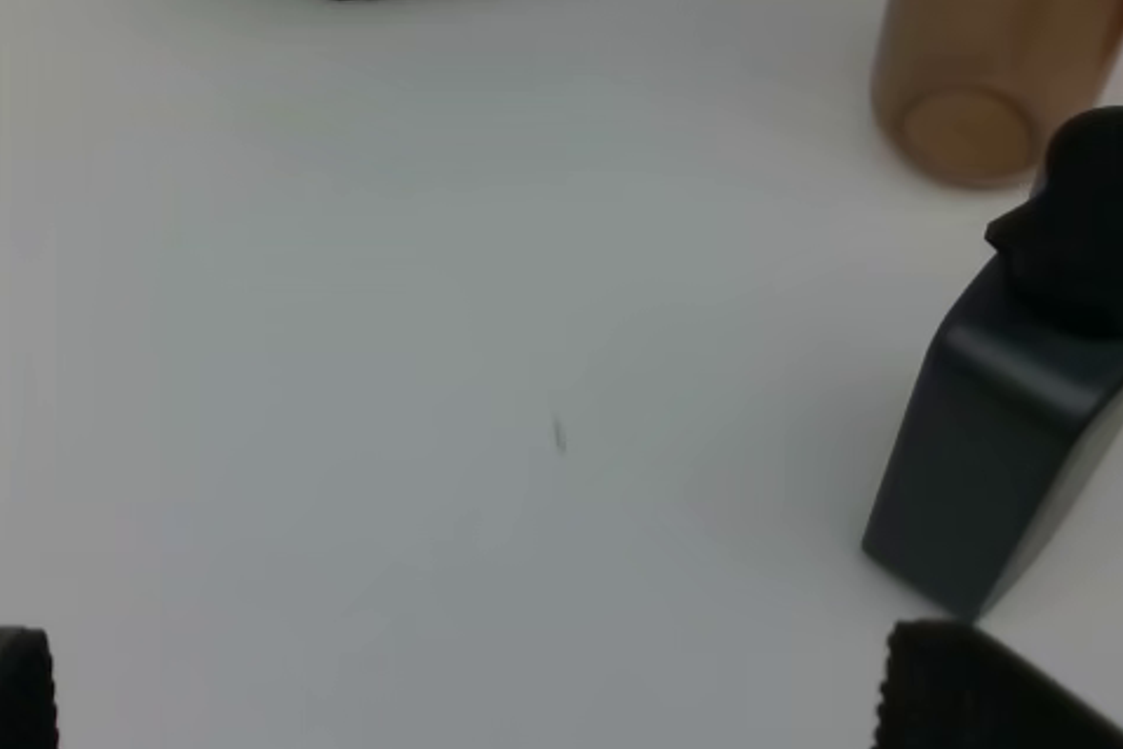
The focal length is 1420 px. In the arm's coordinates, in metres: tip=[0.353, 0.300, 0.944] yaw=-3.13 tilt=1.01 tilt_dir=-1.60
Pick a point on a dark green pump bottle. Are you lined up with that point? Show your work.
Dark green pump bottle: pixel (1039, 435)
Where the gripper would land if lowered straight down: below the image
Gap right in the image ≈ 0.125 m
Gap up in the image ≈ 0.096 m
Image right, in the arm's axes = (cos(yaw), sin(yaw)) = (cos(-3.13), sin(-3.13)) = (-1.000, -0.012)
Image up, in the arm's axes = (-sin(yaw), cos(yaw)) = (0.012, -1.000)
Move = gap right · image right + gap up · image up = 0.125 · (-1.000, -0.012) + 0.096 · (0.012, -1.000) = (-0.124, -0.098) m
Goal = tip + move = (0.353, 0.300) + (-0.124, -0.098) = (0.229, 0.202) m
Length of the move = √((-0.124)² + (-0.098)²) = 0.158 m
Lined up (within 0.02 m)? 0.158 ≥ 0.02, so no
